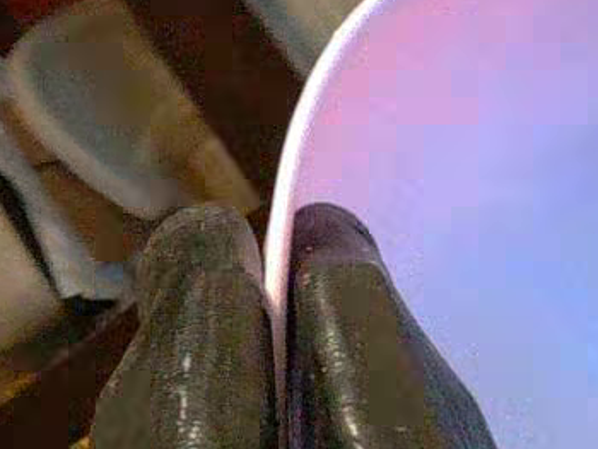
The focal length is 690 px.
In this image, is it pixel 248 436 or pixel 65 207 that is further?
pixel 65 207

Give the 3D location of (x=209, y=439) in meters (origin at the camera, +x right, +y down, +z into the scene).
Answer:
(-0.008, 0.018, 0.058)

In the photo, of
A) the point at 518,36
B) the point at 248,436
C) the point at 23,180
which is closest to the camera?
the point at 248,436

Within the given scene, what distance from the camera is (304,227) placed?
0.09m

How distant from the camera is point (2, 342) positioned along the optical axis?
827 millimetres

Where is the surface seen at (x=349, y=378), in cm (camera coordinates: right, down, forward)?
(0.4, 1.4, 6.4)

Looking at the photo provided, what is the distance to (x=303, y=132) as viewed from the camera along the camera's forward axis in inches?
3.73

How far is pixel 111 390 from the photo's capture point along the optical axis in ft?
0.22

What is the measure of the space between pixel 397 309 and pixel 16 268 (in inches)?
29.61

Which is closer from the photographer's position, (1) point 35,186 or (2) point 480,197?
(2) point 480,197

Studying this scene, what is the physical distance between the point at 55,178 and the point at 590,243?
2.307ft

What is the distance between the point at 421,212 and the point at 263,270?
50 millimetres

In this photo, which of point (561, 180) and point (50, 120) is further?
point (50, 120)

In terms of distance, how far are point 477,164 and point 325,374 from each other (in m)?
0.08

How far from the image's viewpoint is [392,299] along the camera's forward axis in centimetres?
7.3

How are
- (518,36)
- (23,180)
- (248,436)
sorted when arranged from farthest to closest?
(23,180), (518,36), (248,436)

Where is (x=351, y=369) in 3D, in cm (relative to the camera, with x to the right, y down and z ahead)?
(0.5, 1.3, 6.5)

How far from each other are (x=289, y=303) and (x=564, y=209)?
0.261 ft

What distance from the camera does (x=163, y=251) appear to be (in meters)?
0.08

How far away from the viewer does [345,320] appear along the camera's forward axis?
6.9 cm

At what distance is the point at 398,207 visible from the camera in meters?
0.13

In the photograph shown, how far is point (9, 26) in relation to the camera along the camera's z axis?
963mm

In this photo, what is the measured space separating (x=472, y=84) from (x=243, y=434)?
91 mm
